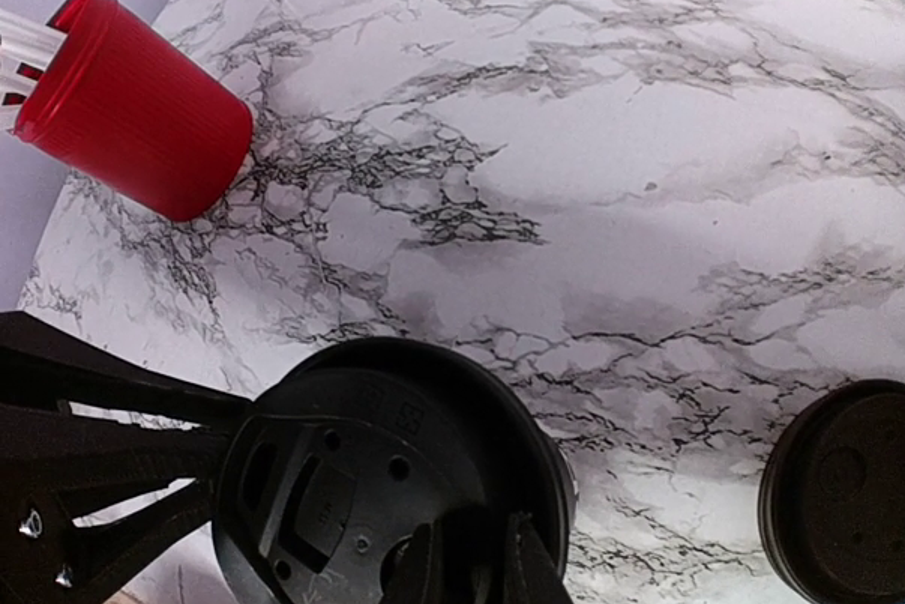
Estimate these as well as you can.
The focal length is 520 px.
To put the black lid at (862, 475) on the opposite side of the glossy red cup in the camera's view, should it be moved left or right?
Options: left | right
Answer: left
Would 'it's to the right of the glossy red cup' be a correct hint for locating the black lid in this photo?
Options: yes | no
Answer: yes
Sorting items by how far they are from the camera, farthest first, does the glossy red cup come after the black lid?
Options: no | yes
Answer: no
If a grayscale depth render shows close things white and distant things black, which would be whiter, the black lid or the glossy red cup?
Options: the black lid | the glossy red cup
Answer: the black lid
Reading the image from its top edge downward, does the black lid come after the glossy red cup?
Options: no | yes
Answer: yes
